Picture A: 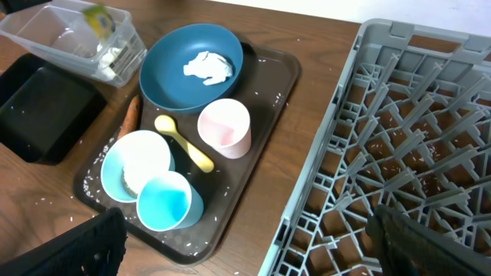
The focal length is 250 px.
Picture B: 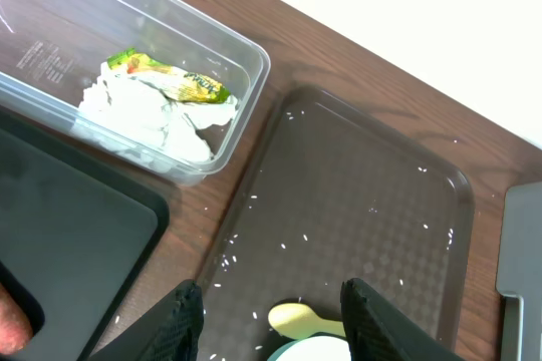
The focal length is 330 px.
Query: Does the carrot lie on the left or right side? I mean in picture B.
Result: Left.
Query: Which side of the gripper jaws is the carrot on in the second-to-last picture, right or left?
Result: Left.
